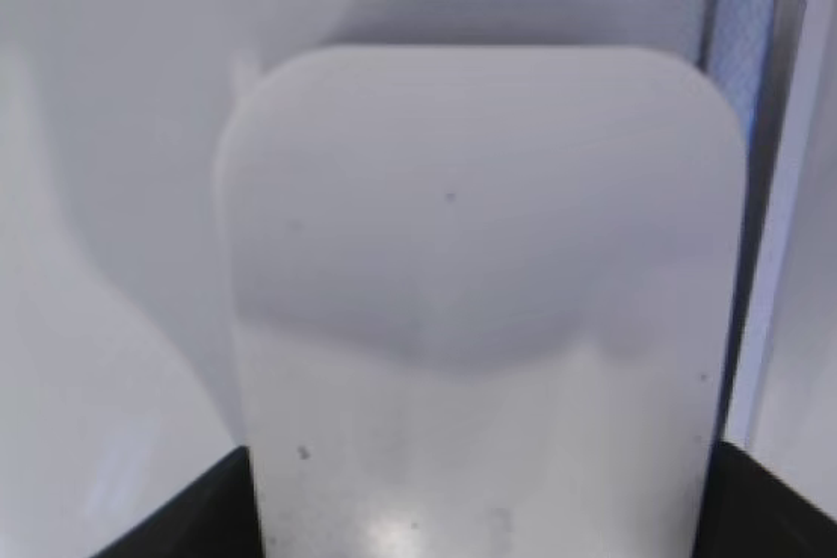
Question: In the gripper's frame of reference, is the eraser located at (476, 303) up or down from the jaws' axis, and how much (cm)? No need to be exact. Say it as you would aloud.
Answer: up: four centimetres

